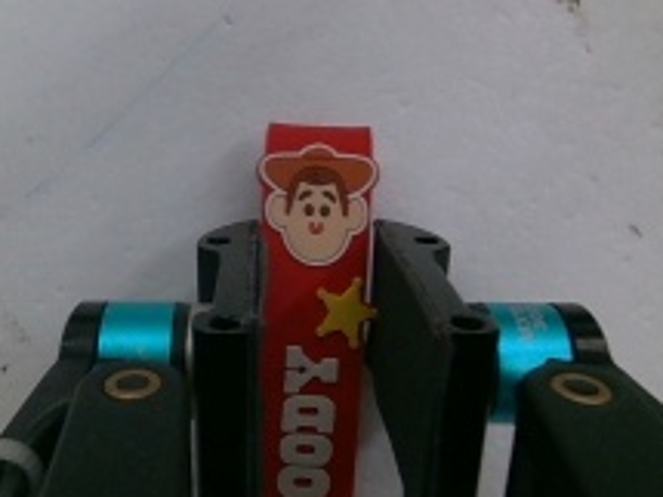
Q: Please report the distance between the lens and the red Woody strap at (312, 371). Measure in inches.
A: Close to 3.4 inches.
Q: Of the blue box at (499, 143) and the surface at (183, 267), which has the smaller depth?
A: I don't see a blue box.
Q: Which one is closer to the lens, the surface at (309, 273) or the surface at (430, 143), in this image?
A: The surface at (309, 273) is closer to the camera.
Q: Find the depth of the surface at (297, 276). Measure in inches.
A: 3.4 inches, roughly.
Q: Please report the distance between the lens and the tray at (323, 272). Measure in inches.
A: This photo doesn't show any tray.
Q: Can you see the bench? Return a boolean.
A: False
